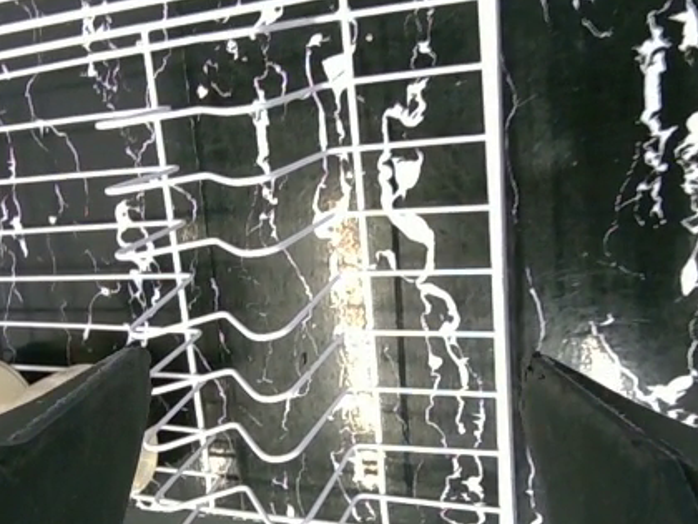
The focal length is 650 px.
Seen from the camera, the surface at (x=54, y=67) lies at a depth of 14 in.
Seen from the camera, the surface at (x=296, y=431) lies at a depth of 15 in.
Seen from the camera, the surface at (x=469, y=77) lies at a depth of 12 in.
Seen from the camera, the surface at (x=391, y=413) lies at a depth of 14 in.
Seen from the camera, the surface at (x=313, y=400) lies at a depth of 14 in.
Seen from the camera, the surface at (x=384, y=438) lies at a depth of 14 in.
